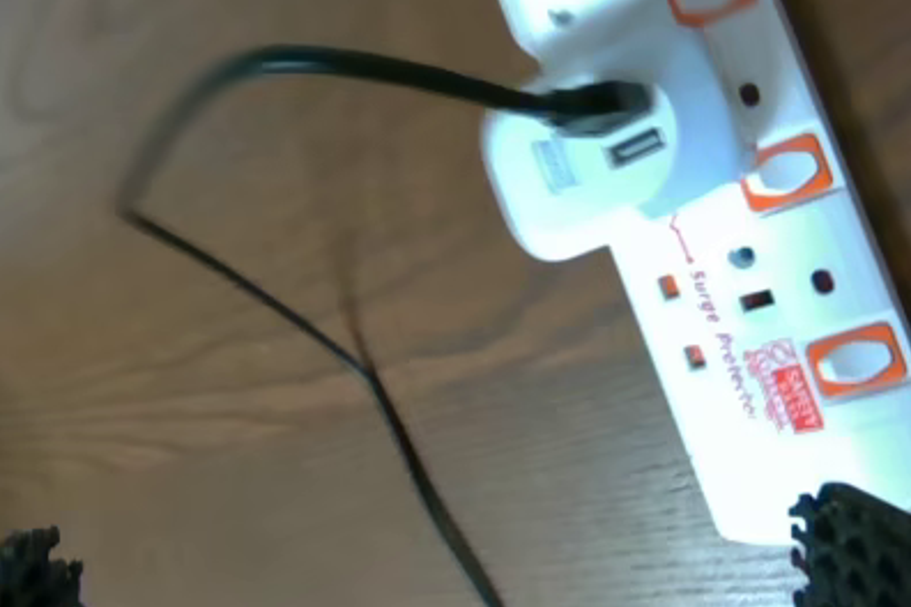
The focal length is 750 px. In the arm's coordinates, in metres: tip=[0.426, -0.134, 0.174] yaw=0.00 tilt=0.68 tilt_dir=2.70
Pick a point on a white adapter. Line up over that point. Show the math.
White adapter: at (728, 157)
Going straight down, the gripper lands at: (715, 348)
Offset right in the image ≈ 0.007 m
Offset up in the image ≈ 0.055 m
Image right, in the arm's axes = (cos(yaw), sin(yaw)) = (cos(0.00), sin(0.00)) = (1.000, 0.000)
Image up, in the arm's axes = (-sin(yaw), cos(yaw)) = (0.000, 1.000)
Move = offset right * image right + offset up * image up = 0.007 * (1.000, 0.000) + 0.055 * (0.000, 1.000) = (0.007, 0.055) m
Target = tip + move = (0.426, -0.134) + (0.007, 0.055) = (0.433, -0.079) m
Length of the move = sqrt(0.007^2 + 0.055^2) = 0.055 m
Lined up before moving (within 0.02 m)? 0.055 >= 0.02, so no
